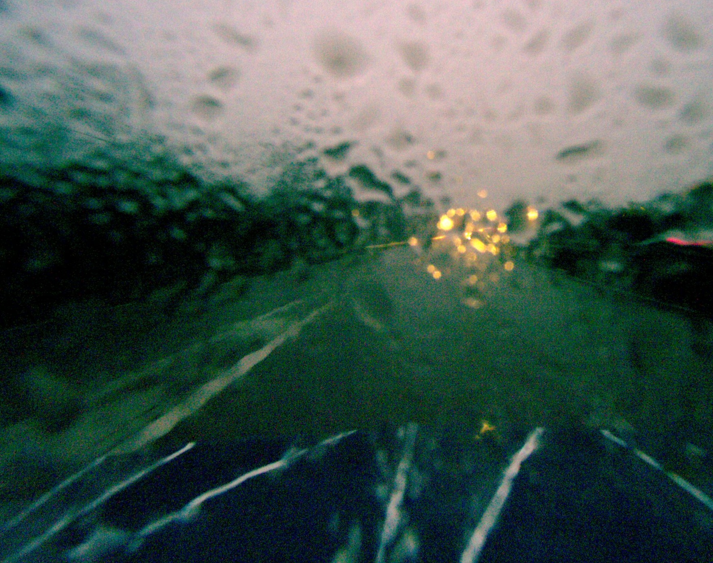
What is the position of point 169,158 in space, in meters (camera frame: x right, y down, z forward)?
(-8.23, -5.64, 17.86)

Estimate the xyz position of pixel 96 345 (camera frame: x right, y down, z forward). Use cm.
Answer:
(-433, 102, 731)

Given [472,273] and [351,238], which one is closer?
[472,273]

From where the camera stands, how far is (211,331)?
7.68 metres

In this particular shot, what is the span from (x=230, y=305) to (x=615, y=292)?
1040 cm

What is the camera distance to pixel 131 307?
11.3 metres

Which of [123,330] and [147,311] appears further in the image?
[147,311]

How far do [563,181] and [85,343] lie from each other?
26.3 feet

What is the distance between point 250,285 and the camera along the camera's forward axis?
596 inches

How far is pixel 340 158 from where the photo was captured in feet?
232

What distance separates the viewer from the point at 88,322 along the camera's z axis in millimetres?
9500

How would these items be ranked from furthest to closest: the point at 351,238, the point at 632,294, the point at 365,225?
the point at 365,225
the point at 351,238
the point at 632,294

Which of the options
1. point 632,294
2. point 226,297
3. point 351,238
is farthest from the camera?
point 351,238

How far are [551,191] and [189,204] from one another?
20812 millimetres

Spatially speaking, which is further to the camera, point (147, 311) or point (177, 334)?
point (147, 311)

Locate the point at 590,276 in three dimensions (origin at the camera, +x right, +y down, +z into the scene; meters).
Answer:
(8.30, -0.15, 12.14)

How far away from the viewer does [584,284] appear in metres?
11.2

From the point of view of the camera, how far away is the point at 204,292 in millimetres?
13390

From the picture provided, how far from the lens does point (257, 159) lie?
5872 centimetres

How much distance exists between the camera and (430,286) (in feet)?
38.8

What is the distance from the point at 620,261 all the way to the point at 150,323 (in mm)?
12707

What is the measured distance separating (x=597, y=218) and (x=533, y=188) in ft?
188

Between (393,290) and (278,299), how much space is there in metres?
3.30
